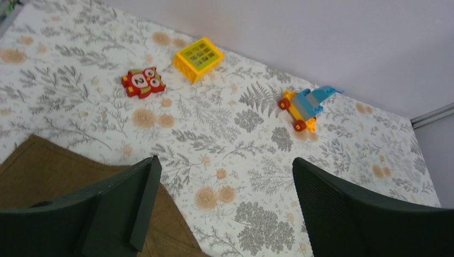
What is the remaining forward travel for the fingers to reach the owl block located at [142, 82], in mm?
Answer:
~259 millimeters
What is the remaining forward travel for the fingers to reach the yellow block located at [198, 58], in mm?
Answer:
~345 millimeters
What is the remaining forward travel for the fingers to reach the blue cart, in mm?
Answer:
~299 millimeters
how much to nudge the hand left or right for the blue cart
(Unit: mm)
Answer:
right by 179 millimeters
Estimate the left/right move needed to align the gripper with the yellow block located at [198, 58]. (Unit: mm)
Answer:
left by 60 millimeters
Should you shift left or right to be lined up with the owl block located at [142, 82]?
Answer:
left
